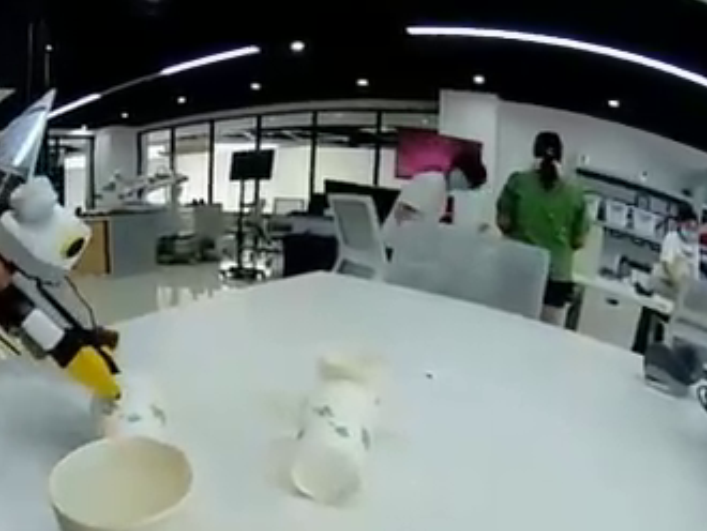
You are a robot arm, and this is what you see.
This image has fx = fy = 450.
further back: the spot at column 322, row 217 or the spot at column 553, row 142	the spot at column 322, row 217
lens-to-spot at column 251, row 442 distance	0.39 m
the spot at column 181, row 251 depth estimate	5.26 m
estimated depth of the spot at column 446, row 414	0.51 m
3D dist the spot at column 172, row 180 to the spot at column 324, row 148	2.02 m
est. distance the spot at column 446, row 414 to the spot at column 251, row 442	0.24 m
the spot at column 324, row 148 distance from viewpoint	6.00 m
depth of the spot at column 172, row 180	5.24 m
